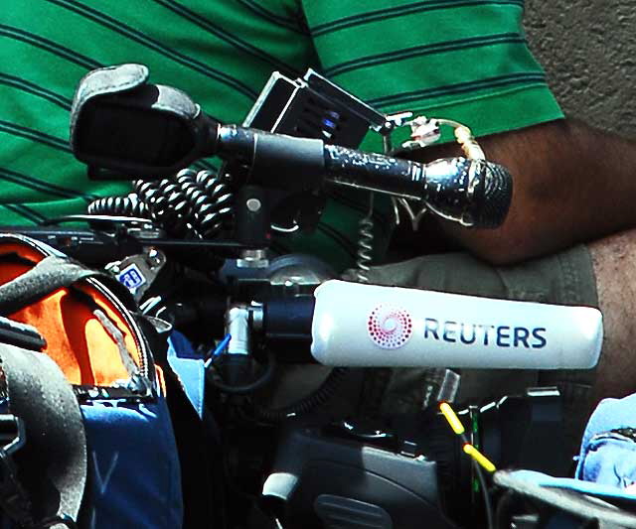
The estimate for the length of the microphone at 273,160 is 1 ft.
